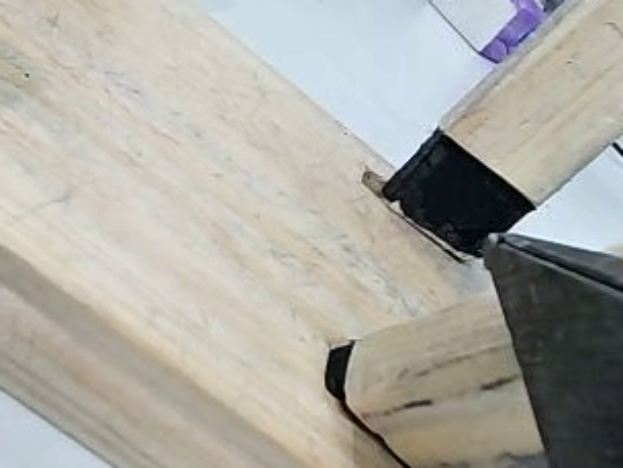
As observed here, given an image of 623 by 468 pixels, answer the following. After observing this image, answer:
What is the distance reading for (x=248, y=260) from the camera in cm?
12.8

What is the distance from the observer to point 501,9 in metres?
0.673

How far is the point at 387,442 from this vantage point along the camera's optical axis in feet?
0.389

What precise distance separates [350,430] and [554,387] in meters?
0.044

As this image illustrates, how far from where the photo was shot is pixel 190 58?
0.178 meters

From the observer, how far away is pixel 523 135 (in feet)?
0.614

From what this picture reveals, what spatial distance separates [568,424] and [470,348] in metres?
0.028

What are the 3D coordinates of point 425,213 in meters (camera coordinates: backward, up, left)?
(-0.201, 0.007, -0.036)

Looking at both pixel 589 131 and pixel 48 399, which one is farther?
pixel 589 131

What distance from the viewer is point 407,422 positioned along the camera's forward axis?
114mm

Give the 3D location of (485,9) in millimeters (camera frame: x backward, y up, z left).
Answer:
(-688, 243, -185)

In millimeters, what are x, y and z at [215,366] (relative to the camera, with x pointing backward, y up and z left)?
(-103, -22, 16)

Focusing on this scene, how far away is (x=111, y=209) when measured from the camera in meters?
0.109

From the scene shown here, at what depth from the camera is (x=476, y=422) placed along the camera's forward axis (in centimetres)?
11.0

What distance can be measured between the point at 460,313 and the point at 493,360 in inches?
0.44

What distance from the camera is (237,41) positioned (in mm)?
215

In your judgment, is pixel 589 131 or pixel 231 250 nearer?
pixel 231 250

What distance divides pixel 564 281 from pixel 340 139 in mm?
139

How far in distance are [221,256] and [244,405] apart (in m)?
0.032

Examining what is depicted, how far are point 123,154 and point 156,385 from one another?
0.049m

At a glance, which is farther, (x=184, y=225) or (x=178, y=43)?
(x=178, y=43)
